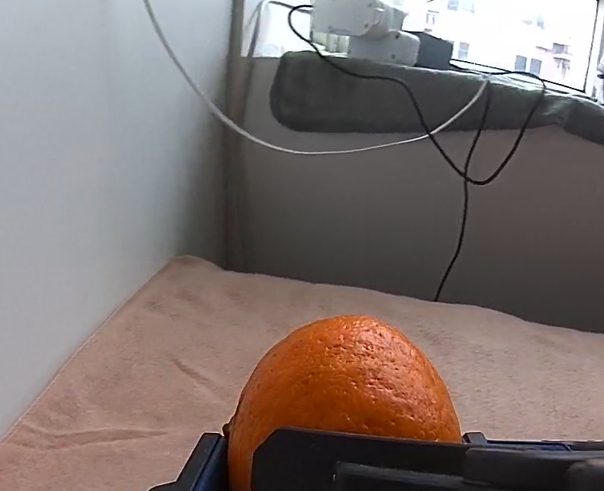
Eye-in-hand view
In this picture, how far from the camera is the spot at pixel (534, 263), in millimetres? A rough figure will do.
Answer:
488 mm or so.
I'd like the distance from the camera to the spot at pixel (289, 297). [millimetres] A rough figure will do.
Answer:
The camera is 387 mm from the spot at pixel (289, 297).
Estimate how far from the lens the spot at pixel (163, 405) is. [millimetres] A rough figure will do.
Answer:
That's 266 mm.
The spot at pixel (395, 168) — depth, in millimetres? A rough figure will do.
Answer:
Its depth is about 494 mm.
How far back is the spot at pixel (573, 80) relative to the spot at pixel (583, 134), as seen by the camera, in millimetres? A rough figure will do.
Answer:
The spot at pixel (573, 80) is 665 mm farther back.
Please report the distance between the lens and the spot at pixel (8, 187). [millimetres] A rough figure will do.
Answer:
Roughly 217 mm from the viewpoint.
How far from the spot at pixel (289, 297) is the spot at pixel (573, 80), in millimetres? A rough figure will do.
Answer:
Around 1159 mm, point to point.
